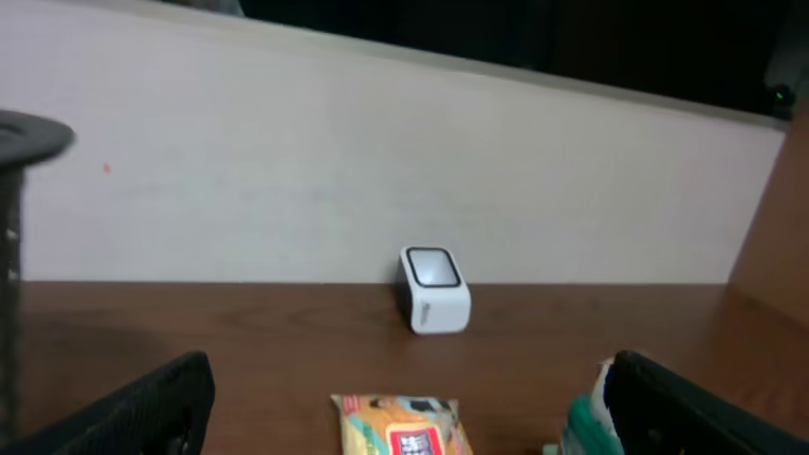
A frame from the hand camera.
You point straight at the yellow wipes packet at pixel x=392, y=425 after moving 1.3 cm left and 24.4 cm down.
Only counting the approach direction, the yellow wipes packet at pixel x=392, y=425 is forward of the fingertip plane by 17.8 cm.
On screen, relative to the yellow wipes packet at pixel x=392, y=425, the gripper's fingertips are higher.
